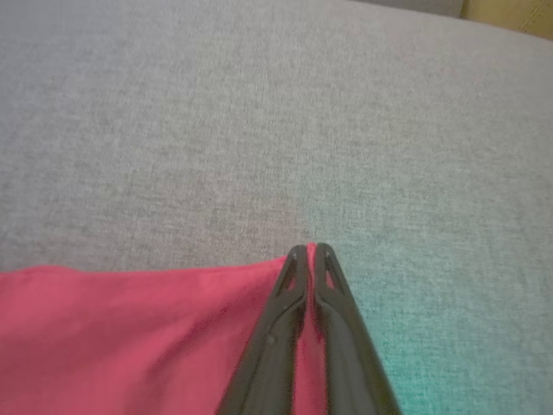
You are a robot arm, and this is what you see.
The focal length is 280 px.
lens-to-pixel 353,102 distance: 0.144 meters
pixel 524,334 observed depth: 0.098 meters
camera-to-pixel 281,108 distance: 0.139 meters
